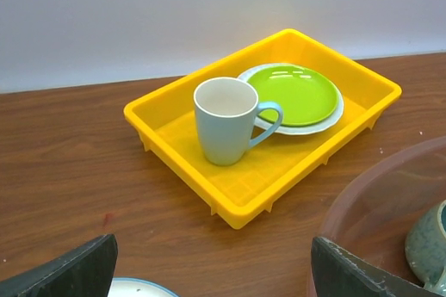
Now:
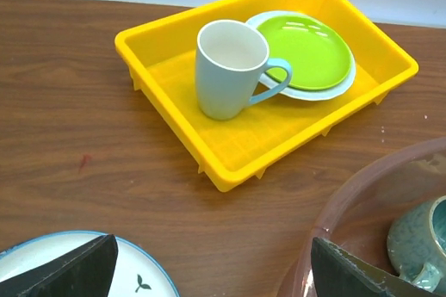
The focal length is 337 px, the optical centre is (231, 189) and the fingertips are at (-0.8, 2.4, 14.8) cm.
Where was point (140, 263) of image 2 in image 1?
out of view
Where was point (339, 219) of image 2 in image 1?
[342, 229]
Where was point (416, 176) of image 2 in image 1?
[414, 181]
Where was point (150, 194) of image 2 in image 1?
[169, 241]
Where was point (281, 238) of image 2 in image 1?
[298, 264]
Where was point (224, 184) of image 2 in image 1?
[236, 220]
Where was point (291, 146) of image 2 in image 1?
[293, 177]
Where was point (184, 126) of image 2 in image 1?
[193, 174]
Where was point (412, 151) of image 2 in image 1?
[402, 156]
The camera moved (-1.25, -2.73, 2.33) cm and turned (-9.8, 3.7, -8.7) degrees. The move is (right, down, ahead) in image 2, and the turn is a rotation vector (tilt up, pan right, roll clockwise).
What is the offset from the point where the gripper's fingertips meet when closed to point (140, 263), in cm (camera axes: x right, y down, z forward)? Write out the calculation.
Match in image 1: out of view, so can't triangulate
Depth ≈ 31.1 cm
Right of the camera = (x - centre x) × depth / focal length = (140 - 231) × 31.1 / 337 = -8.4 cm
Down from the camera = (y - centre y) × depth / focal length = (263 - 189) × 31.1 / 337 = 6.8 cm
Offset = (right, down, depth) - fingertips = (-8.4, 6.8, 31.1) - (-0.8, 2.4, 14.8) = (-7.6, 4.4, 16.3) cm
Would closing now pinch that exact spot? no
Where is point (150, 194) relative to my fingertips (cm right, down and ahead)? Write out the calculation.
Match in image 1: (169, 241)
Lens distortion: small
Corrected for the turn = (169, 241) rotated by (9.8, -3.7, 8.7) degrees = (144, 172)
Shift in y = 172 - 194 = -22 px
Pixels from centre = 172 - 189 = -17 px
Depth = (focal length × move down - pixels from centre × move ahead) / shift = (337 × (-2.73) - (-17) × 2.33) / (-22) = (-920.01 - (-39.61)) / (-22) = -880.4 / (-22) = 40.0 cm
Right of the camera = (x - centre x) × depth / focal length = (150 - 231) × 40.0 / 337 = -9.6 cm
Down from the camera = (y - centre y) × depth / focal length = (194 - 189) × 40.0 / 337 = 0.6 cm
Offset = (right, down, depth) - fingertips = (-9.6, 0.6, 40.0) - (-0.8, 2.4, 14.8) = (-8.8, -1.8, 25.2) cm
Would closing now pinch that exact spot? no
